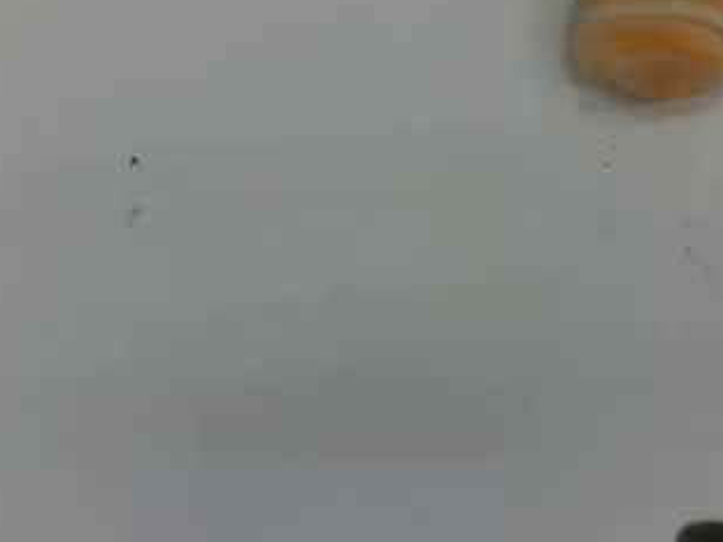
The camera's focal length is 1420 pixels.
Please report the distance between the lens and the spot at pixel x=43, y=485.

449 millimeters.

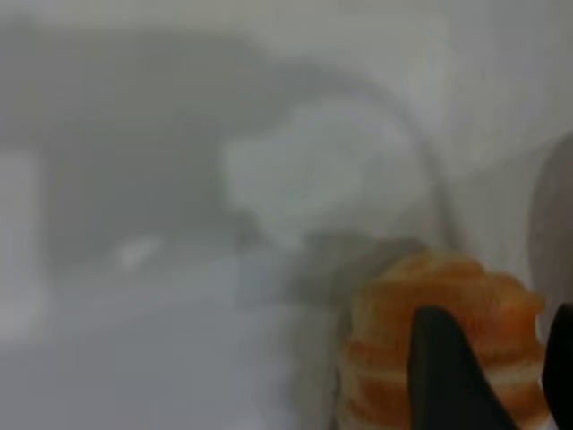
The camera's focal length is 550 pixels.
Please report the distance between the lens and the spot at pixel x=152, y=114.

152 millimeters.

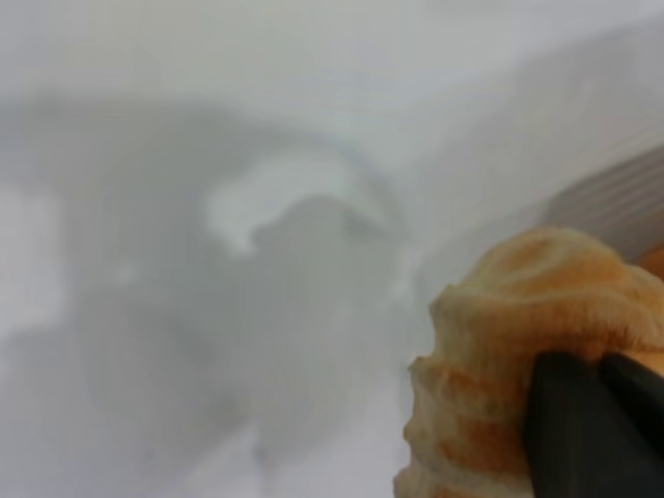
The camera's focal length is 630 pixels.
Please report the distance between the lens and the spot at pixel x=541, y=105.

273 millimeters.

